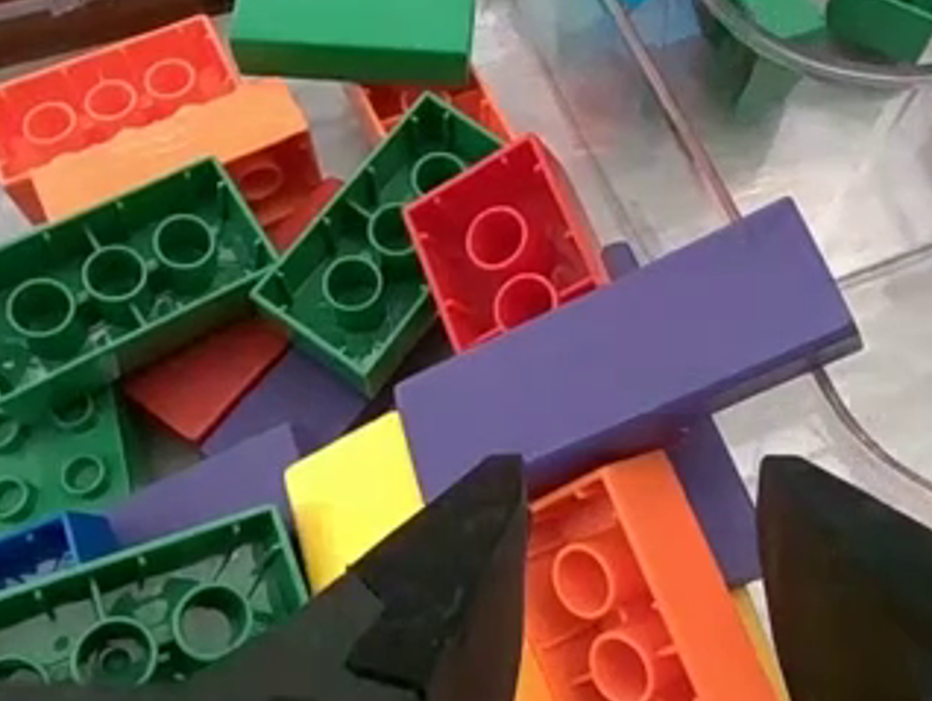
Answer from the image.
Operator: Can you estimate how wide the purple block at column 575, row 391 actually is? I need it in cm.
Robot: 2.8
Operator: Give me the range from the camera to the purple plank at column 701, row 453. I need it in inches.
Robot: 7.3
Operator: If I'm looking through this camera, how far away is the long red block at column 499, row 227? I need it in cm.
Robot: 19.0
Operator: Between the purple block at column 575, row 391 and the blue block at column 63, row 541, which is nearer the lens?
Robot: purple block
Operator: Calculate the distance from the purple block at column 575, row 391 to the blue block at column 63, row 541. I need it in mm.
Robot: 106
